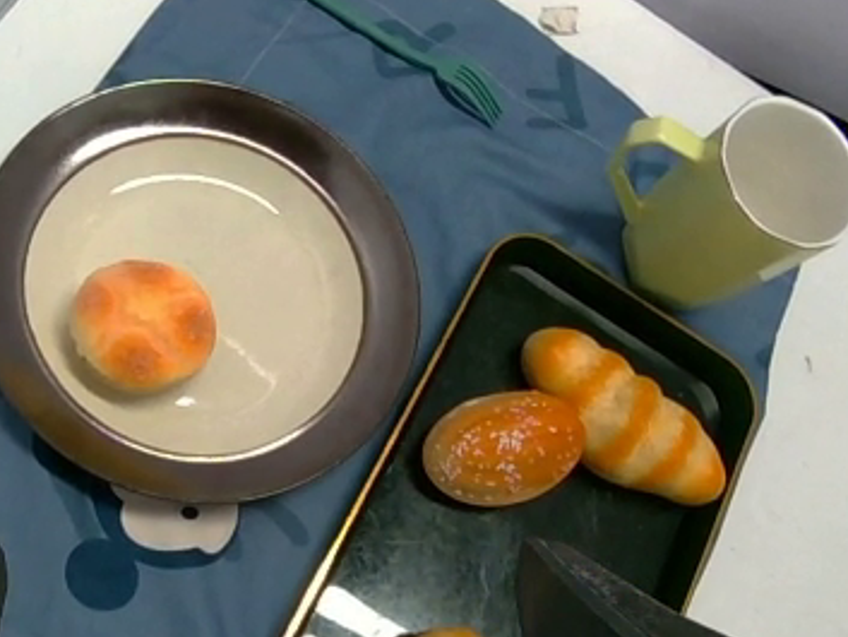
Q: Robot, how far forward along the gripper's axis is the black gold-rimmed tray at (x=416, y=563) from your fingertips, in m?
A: Roughly 0.181 m ahead of the tips.
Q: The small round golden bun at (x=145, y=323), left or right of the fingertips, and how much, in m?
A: For the small round golden bun at (x=145, y=323): 0.063 m to the left.
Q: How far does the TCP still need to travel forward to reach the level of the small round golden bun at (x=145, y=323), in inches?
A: 9.4 in forward.
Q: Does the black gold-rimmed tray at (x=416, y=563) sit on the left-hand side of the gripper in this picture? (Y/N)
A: N
